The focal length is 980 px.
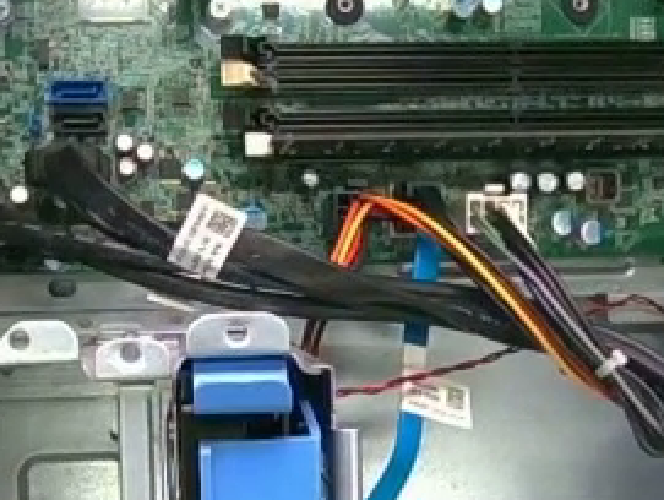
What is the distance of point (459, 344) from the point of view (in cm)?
28.2

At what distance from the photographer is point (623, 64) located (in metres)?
0.320

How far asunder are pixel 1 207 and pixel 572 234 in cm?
17.6

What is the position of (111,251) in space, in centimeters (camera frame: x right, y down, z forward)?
(-5.6, 0.0, 24.3)

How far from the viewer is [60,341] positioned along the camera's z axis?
158 mm

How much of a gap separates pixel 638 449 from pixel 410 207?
0.135 m

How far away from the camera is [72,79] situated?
29.4 centimetres

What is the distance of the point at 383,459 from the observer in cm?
32.6

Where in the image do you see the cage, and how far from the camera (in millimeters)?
(52,488), 306 millimeters

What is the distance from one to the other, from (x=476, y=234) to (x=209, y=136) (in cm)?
8.7

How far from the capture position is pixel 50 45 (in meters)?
0.299

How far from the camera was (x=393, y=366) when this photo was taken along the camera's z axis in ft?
0.904

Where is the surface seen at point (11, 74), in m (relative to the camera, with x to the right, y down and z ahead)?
(-0.098, -0.053, 0.297)

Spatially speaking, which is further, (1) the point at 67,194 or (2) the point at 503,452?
(2) the point at 503,452

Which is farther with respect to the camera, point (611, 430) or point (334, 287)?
point (611, 430)

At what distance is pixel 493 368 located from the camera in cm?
33.5

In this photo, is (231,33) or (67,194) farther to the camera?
(231,33)
